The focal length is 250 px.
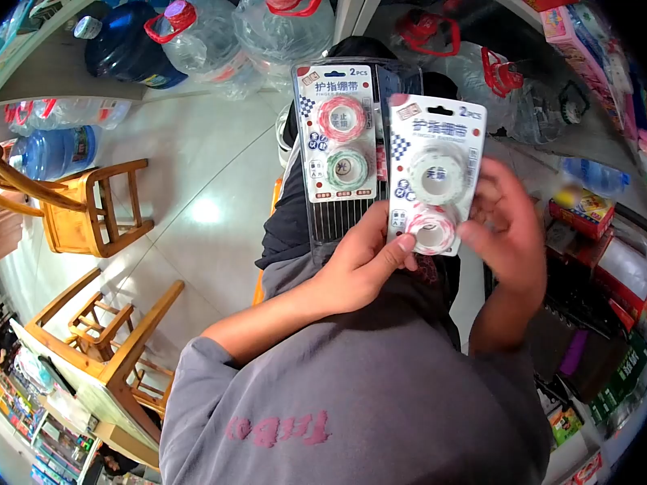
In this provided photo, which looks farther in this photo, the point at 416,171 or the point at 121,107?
the point at 121,107

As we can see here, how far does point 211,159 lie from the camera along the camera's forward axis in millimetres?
857

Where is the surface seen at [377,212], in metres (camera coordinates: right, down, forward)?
(0.053, -0.029, 0.241)

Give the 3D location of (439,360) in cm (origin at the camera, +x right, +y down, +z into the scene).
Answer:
(13.1, 12.9, 23.2)

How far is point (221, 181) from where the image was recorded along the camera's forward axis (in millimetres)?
880

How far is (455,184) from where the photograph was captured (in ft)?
0.607

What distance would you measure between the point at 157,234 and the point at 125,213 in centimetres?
19.5

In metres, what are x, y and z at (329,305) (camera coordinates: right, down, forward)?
(0.007, 0.065, 0.252)

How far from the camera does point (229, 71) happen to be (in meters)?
0.526

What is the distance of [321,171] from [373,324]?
19.5 cm

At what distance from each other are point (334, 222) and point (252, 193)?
2.021 ft

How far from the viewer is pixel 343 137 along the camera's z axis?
248mm

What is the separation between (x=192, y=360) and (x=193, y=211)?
0.797 m

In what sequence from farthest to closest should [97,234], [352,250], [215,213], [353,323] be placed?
[215,213] > [97,234] > [353,323] > [352,250]

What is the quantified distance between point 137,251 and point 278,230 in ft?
3.255

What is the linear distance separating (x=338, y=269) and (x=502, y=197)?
178 millimetres

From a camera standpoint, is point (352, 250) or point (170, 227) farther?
point (170, 227)

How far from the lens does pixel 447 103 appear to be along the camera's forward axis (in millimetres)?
166

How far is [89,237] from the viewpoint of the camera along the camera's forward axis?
1.751 feet

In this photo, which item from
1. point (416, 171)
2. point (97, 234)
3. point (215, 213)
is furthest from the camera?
point (215, 213)

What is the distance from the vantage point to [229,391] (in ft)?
0.757

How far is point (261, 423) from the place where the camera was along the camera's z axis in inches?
7.20

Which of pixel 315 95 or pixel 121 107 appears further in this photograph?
pixel 121 107
